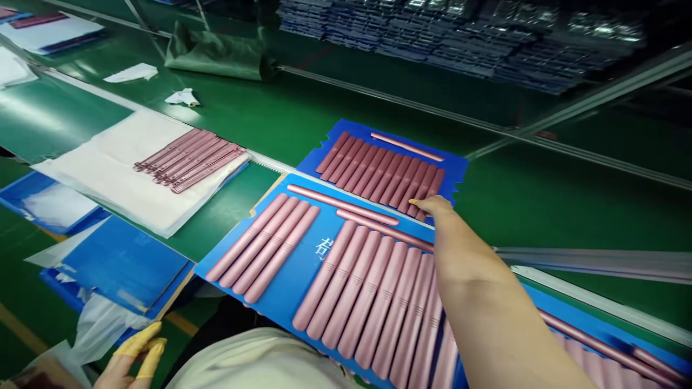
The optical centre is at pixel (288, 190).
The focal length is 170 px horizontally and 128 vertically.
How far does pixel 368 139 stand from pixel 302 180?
14.36 inches

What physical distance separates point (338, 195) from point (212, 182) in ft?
1.197

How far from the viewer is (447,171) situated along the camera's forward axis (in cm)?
57.1

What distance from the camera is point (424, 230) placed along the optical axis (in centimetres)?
37.0

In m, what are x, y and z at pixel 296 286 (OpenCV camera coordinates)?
(0.015, 0.249, 0.333)

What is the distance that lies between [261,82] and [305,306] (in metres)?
1.018

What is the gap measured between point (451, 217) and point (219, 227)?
532 millimetres

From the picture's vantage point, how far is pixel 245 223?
0.393 m

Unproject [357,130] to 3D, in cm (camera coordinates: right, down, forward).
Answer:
(25.2, -29.6, 62.7)

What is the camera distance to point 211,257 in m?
0.347

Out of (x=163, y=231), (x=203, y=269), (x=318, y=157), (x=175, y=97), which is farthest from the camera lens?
(x=175, y=97)

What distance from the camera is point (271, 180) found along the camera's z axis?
1.792 feet

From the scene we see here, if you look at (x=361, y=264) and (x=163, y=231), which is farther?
(x=163, y=231)

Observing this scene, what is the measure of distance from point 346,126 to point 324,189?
39.6 cm

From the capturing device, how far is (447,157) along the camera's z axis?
1.942 feet

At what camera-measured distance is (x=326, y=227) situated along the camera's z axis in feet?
1.283

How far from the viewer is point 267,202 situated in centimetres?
41.9

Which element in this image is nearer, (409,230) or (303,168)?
(409,230)

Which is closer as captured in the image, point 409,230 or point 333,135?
point 409,230

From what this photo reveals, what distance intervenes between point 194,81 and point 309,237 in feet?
3.186

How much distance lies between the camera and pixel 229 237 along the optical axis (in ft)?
1.219

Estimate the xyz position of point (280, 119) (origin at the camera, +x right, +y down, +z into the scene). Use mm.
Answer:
(-34, -367, 665)

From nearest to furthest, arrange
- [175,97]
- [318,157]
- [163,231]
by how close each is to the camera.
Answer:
[163,231] < [318,157] < [175,97]
